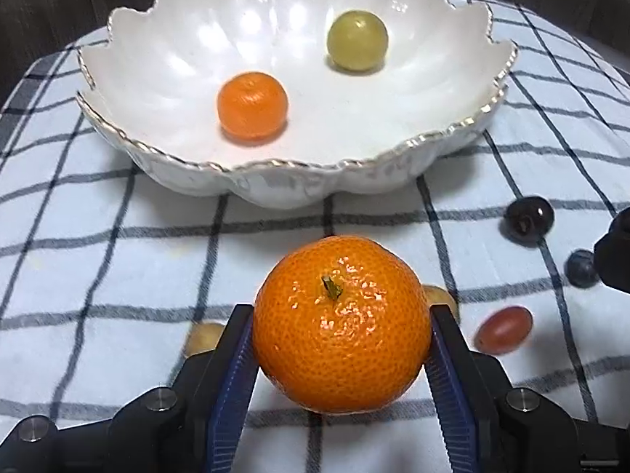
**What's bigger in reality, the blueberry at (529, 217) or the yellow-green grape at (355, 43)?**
yellow-green grape

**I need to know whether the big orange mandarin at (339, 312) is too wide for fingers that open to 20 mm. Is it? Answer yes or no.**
yes

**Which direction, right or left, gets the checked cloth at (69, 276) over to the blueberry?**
right

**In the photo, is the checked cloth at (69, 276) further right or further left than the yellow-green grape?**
left

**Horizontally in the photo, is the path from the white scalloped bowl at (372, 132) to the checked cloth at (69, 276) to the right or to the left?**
left

